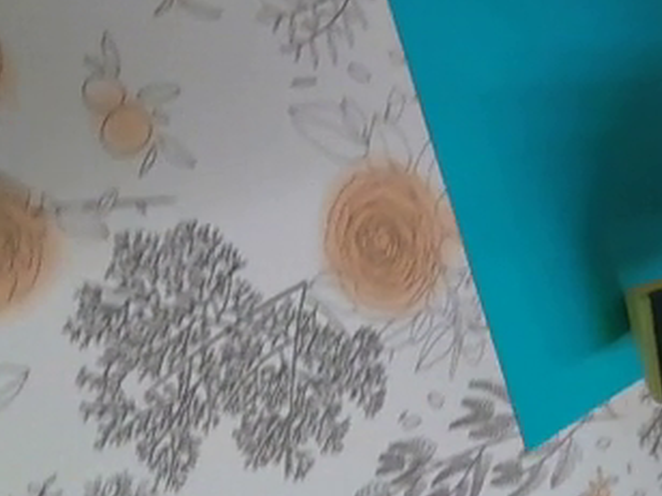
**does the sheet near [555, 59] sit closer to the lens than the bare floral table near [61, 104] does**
Nope

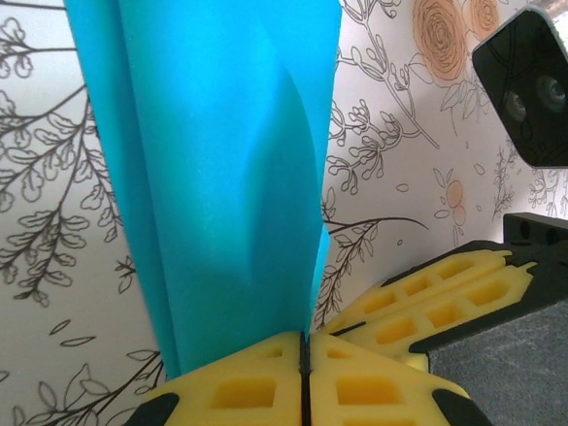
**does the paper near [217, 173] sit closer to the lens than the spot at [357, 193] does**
Yep

